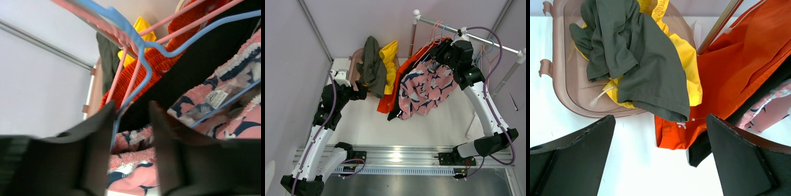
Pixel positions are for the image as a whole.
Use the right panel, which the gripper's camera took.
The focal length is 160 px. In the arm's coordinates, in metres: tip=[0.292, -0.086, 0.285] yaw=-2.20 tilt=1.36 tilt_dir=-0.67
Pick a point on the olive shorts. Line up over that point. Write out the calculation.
Olive shorts: at (644, 69)
Where the gripper would land: (638, 155)
Error right in the image ≈ -0.003 m
Error up in the image ≈ 0.166 m
Image right, in the arm's axes = (cos(yaw), sin(yaw)) = (cos(-2.20), sin(-2.20)) = (-0.589, -0.808)
Image up, in the arm's axes = (-sin(yaw), cos(yaw)) = (0.808, -0.589)
Move = error right × image right + error up × image up = -0.003 × (-0.589, -0.808) + 0.166 × (0.808, -0.589) = (0.136, -0.095) m
Target = tip + move = (0.292, -0.086) + (0.136, -0.095) = (0.428, -0.181) m
Length of the move = √(0.136² + (-0.095)²) = 0.166 m
Lined up before the move (within 0.02 m)? 0.166 ≥ 0.02, so no
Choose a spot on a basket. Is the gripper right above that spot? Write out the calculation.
Basket: at (562, 81)
Where the gripper would land: (638, 155)
Error right in the image ≈ -0.168 m
Error up in the image ≈ 0.125 m
Image right, in the arm's axes = (cos(yaw), sin(yaw)) = (cos(-2.20), sin(-2.20)) = (-0.589, -0.808)
Image up, in the arm's axes = (-sin(yaw), cos(yaw)) = (0.808, -0.589)
Move = error right × image right + error up × image up = -0.168 × (-0.589, -0.808) + 0.125 × (0.808, -0.589) = (0.200, 0.062) m
Target = tip + move = (0.292, -0.086) + (0.200, 0.062) = (0.492, -0.024) m
Length of the move = √(0.200² + 0.062²) = 0.209 m
Lined up (within 0.02 m)? 0.209 ≥ 0.02, so no
